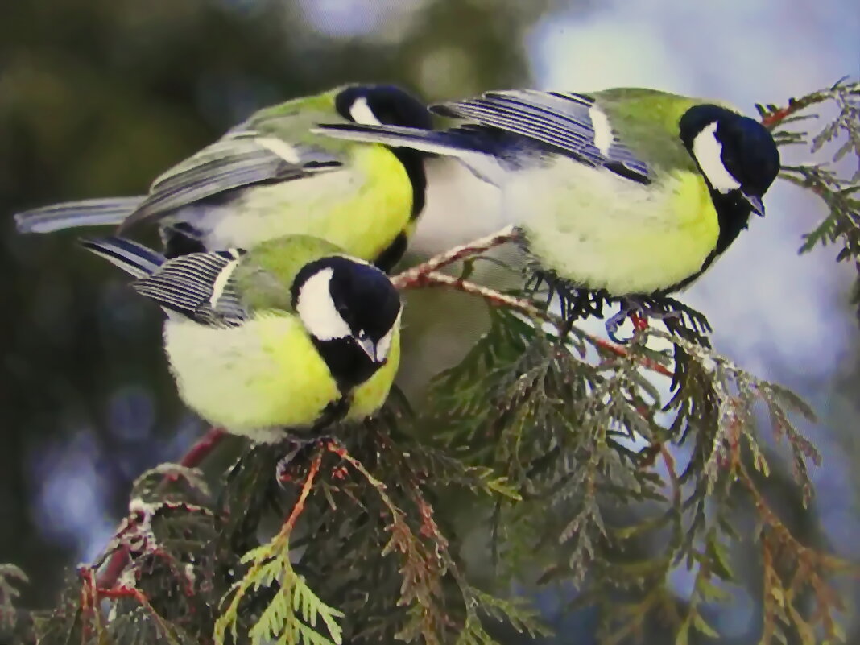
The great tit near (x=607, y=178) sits 333 mm from the camera.
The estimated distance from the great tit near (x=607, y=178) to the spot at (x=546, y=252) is 26 mm.
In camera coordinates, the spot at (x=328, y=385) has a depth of 327 mm.
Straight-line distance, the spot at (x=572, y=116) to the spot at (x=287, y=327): 101 mm.
